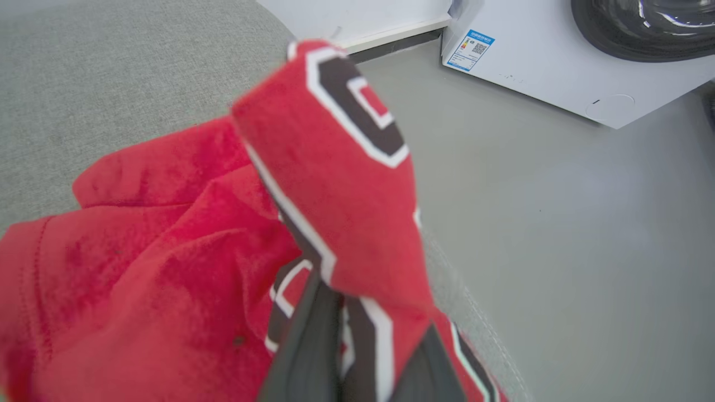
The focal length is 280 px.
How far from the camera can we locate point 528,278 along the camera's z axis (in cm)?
63.9

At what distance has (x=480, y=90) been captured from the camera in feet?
2.63

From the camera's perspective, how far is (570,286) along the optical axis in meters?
0.65

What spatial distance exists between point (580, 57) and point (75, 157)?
0.94 meters

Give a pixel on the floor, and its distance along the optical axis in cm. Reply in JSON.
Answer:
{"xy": [558, 224], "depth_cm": 70.6}

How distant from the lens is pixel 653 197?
0.81 m

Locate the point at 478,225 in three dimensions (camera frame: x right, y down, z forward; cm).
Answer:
(29.2, 6.8, 65.7)

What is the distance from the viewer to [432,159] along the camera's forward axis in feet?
2.26

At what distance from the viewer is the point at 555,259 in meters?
0.67

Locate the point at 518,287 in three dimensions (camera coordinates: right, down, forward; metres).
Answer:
(0.371, 0.208, 0.624)

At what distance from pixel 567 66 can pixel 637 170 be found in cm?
45.5

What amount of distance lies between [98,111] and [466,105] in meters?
0.79

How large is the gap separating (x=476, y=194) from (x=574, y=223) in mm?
294

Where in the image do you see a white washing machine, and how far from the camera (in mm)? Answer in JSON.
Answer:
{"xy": [558, 72], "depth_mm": 716}

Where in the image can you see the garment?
(334, 167)

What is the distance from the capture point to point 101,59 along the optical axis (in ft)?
0.59

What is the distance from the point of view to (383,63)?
753mm

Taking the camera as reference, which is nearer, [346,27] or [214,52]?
[214,52]

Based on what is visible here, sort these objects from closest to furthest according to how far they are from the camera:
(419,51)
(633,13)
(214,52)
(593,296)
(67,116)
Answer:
(67,116) → (214,52) → (633,13) → (593,296) → (419,51)

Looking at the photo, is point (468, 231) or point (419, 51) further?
point (419, 51)
